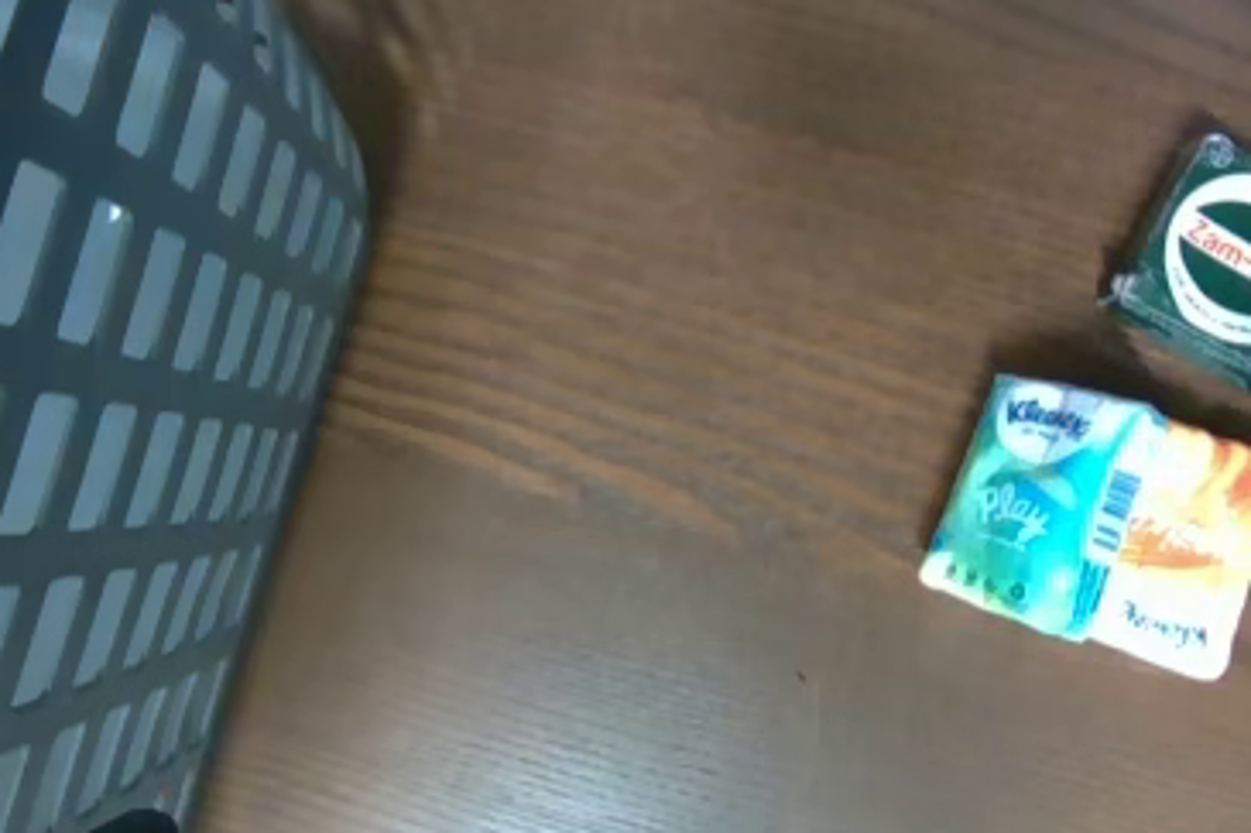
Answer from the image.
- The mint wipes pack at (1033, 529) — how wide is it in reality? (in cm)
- Just about 5.2 centimetres.
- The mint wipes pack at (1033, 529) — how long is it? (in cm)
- My estimate is 7.3 centimetres.
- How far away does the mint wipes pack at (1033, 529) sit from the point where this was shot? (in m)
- Maybe 0.340 metres.
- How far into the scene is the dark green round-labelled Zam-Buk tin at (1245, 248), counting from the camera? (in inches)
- Somewhere near 14.1 inches.
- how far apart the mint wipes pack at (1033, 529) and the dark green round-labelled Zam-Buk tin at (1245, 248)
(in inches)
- roughly 4.7 inches
